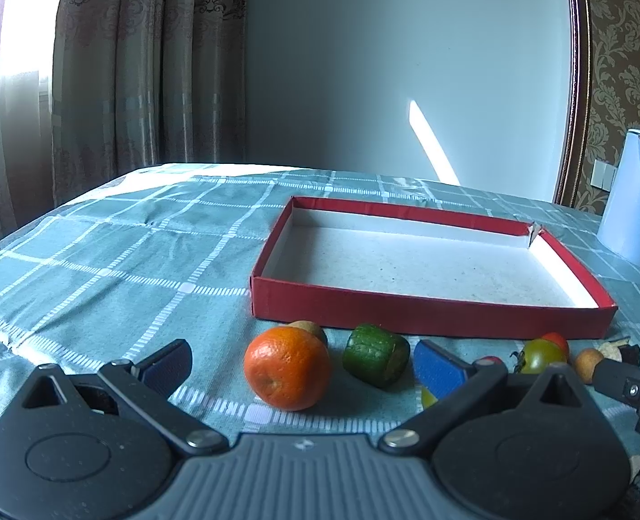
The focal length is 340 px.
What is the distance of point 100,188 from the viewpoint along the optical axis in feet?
1.67

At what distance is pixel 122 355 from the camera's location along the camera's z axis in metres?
0.18

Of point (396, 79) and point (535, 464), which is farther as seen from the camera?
point (396, 79)

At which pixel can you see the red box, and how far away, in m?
(430, 310), 0.211 m

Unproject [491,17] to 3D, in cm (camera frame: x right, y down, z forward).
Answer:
(59.6, -81.9, 80.8)

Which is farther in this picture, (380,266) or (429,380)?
(380,266)

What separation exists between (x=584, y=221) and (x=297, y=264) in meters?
0.67

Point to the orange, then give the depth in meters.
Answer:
(287, 374), 0.149 meters

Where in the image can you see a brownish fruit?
[310, 329]

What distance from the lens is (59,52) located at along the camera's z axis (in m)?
0.50

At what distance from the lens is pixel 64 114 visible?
0.60 m

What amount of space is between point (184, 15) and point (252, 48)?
412mm

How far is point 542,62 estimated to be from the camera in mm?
798

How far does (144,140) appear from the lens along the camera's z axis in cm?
80.3

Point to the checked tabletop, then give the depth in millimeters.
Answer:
(110, 263), 277 millimeters

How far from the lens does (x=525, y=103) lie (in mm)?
886

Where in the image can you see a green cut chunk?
(376, 355)

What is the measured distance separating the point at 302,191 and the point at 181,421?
467 millimetres

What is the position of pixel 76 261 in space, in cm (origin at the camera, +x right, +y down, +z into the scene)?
(-24.3, 0.1, 27.4)

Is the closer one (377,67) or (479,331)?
(479,331)

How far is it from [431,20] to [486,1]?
22.5cm

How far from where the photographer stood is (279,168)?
0.66m
